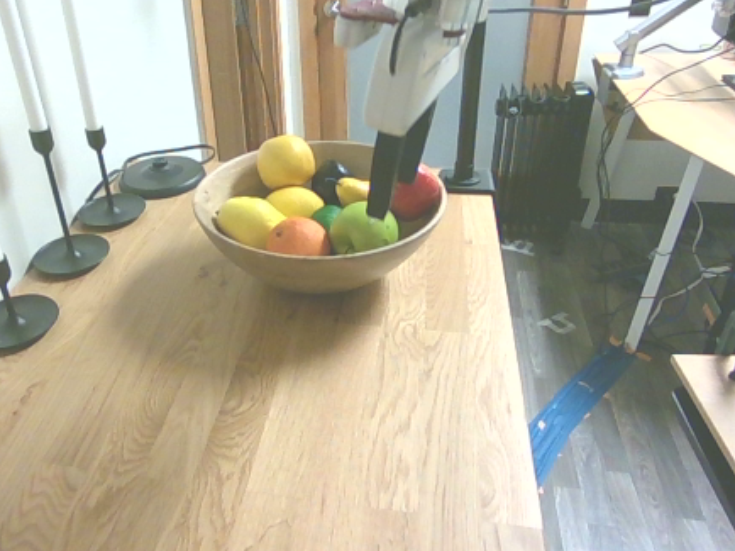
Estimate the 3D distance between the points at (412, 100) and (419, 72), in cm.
2.3
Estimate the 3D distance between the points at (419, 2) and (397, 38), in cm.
4.6
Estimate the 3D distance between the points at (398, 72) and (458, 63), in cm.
18.2
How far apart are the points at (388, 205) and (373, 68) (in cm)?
14.3
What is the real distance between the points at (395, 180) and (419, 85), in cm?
9.6
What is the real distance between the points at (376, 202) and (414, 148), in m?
0.092
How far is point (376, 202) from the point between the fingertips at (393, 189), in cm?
4.9
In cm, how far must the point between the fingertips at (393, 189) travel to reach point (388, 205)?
5.0
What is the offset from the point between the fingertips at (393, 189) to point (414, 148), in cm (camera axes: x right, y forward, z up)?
2.3, 1.6, 4.1
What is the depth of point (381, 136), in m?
0.567
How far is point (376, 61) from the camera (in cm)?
50.6
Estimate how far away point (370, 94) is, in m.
0.515
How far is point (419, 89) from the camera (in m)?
0.526
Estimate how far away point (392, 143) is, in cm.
56.6
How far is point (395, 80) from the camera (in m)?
0.503
